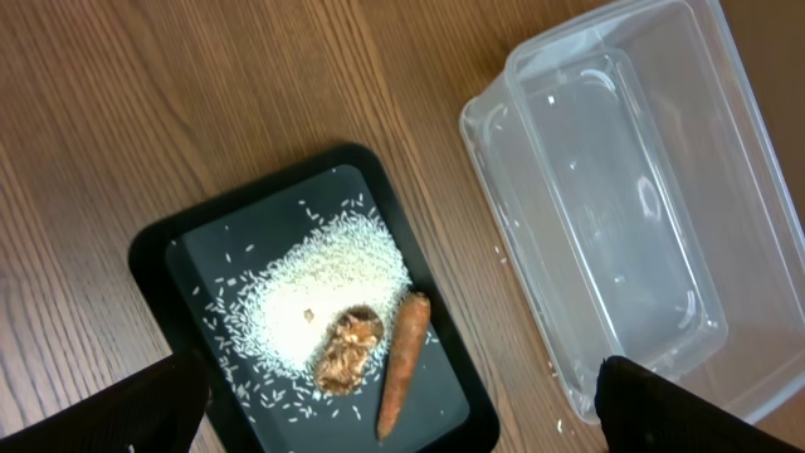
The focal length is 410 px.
Along the approach vector, what's the offset from the TCP to the black tray at (255,215)? Answer in a sentence. The forward offset of the black tray at (255,215) from the gripper's fingertips along the tool axis is 224 mm.
how much further does the gripper need to advance to be level with the carrot at (415,307)
Answer in a sentence. The remaining forward travel before the fingers are even with the carrot at (415,307) is 194 mm.
How much do the fingers need to go left or right to get in line with the carrot at (415,307)? Answer in a sentence. I need to move sideways to line up with the carrot at (415,307), and the move is 9 mm to the right.
Relative to the gripper, is the black tray at (255,215) on the left? Yes
